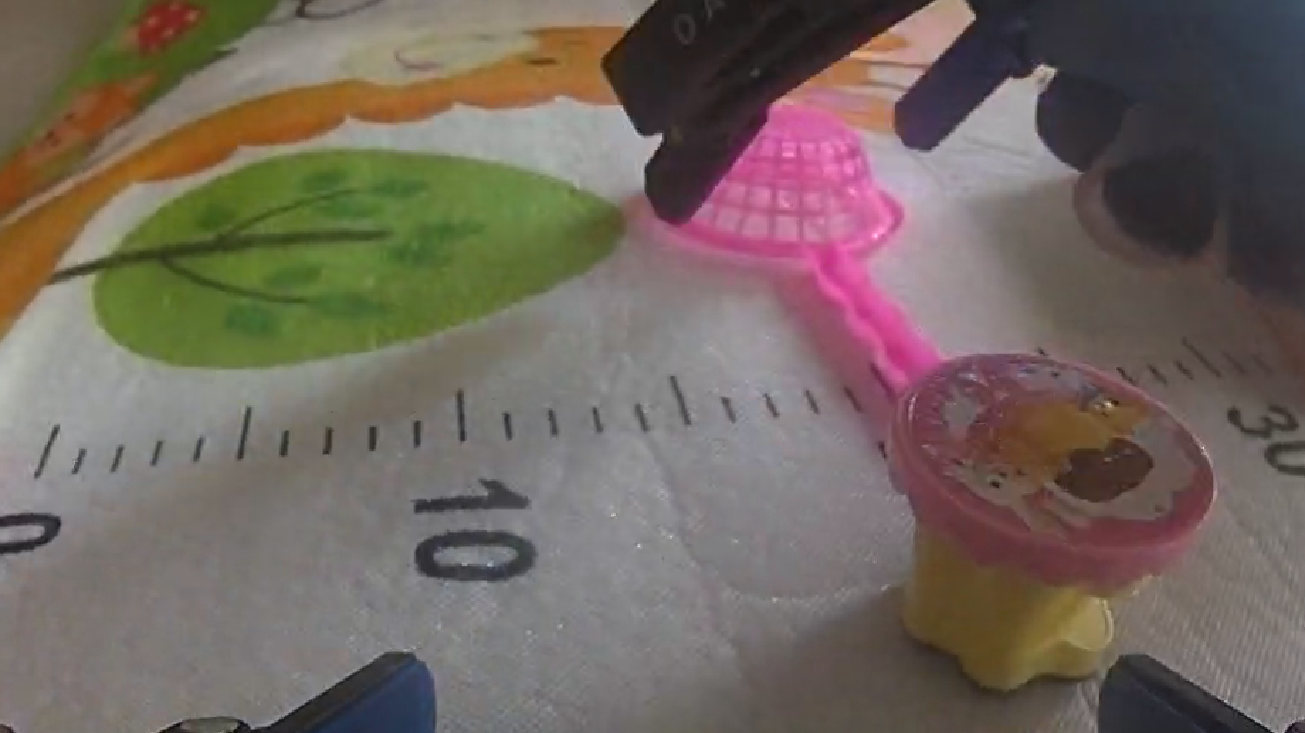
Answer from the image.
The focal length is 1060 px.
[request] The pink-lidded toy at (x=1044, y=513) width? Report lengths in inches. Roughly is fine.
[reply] 2 inches
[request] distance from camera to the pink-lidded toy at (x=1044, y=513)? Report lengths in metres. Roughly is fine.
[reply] 0.15 metres
